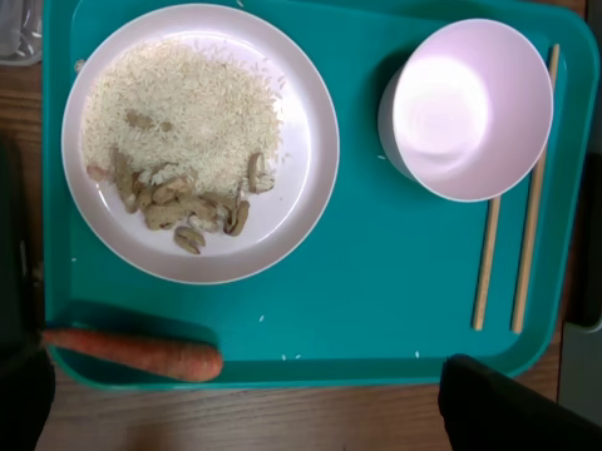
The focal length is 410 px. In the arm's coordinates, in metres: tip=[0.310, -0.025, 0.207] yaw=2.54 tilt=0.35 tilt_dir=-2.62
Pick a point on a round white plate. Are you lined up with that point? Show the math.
Round white plate: at (206, 25)
Spot straight below the gripper: (203, 235)
Offset right in the picture ≈ 0.003 m
Offset up in the picture ≈ 0.141 m
Picture right, in the arm's axes = (cos(yaw), sin(yaw)) = (cos(2.54), sin(2.54)) = (-0.824, 0.566)
Picture up, in the arm's axes = (-sin(yaw), cos(yaw)) = (-0.566, -0.824)
Move = offset right × picture right + offset up × picture up = 0.003 × (-0.824, 0.566) + 0.141 × (-0.566, -0.824) = (-0.082, -0.114) m
Goal = tip + move = (0.310, -0.025) + (-0.082, -0.114) = (0.228, -0.139) m
Distance to move = √((-0.082)² + (-0.114)²) = 0.140 m
Lined up (within 0.02 m)? 0.140 ≥ 0.02, so no
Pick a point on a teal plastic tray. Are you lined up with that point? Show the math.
Teal plastic tray: at (360, 306)
Spot straight below the gripper: (203, 235)
Offset right in the picture ≈ 0.127 m
Offset up in the picture ≈ -0.062 m
Picture right, in the arm's axes = (cos(yaw), sin(yaw)) = (cos(2.54), sin(2.54)) = (-0.824, 0.566)
Picture up, in the arm's axes = (-sin(yaw), cos(yaw)) = (-0.566, -0.824)
Move = offset right × picture right + offset up × picture up = 0.127 × (-0.824, 0.566) + (-0.062) × (-0.566, -0.824) = (-0.070, 0.123) m
Goal = tip + move = (0.310, -0.025) + (-0.070, 0.123) = (0.240, 0.098) m
Distance to move = √((-0.070)² + 0.123²) = 0.142 m
Lined up (within 0.02 m)? 0.142 ≥ 0.02, so no
